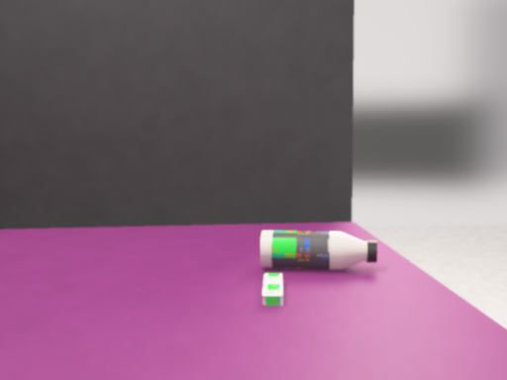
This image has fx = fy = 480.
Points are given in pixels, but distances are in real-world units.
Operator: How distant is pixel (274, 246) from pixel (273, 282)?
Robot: roughly 3.5 inches
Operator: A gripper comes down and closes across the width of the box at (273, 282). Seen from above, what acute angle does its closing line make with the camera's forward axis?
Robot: roughly 87 deg
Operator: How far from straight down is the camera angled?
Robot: roughly 83 deg
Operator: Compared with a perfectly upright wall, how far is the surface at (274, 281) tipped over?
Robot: roughly 90 deg
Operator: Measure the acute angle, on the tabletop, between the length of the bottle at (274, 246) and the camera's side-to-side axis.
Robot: roughly 8 deg
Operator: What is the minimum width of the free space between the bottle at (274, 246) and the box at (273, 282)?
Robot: roughly 1.8 inches
